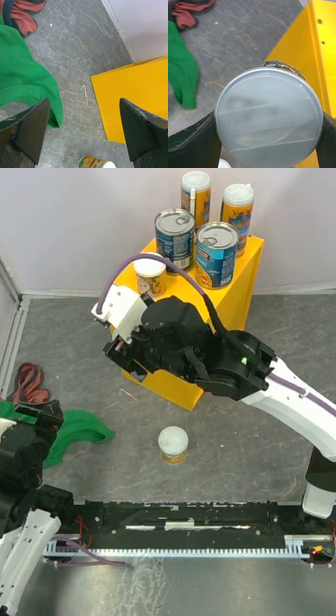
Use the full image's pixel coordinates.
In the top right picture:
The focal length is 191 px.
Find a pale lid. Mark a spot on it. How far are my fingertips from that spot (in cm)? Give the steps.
Where the fingertips would meet: pixel (268, 114), depth ≈ 14.9 cm
Pale lid: pixel (269, 116), depth ≈ 12.0 cm
Ahead = object depth - fingertip depth = 12.0 - 14.9 = -2.9 cm
Right of the fingertips ≈ 0.1 cm
Down from the fingertips ≈ -0.2 cm
Straight-line distance = sqrt(ahead^2 + right^2 + down^2) = sqrt((-2.9)^2 + 0.1^2 + (-0.2)^2) = 2.9 cm
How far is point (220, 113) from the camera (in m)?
0.12
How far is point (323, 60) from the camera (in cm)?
24.6
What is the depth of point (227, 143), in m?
0.13
